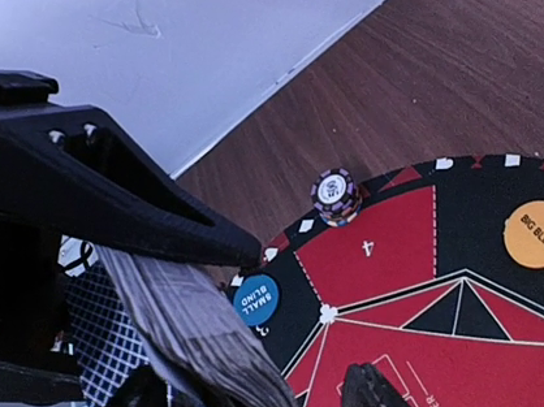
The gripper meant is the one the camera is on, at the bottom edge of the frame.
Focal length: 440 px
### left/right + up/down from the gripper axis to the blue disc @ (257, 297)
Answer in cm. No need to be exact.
right 1 cm / down 18 cm

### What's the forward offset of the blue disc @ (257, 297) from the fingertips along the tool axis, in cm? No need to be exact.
roughly 23 cm

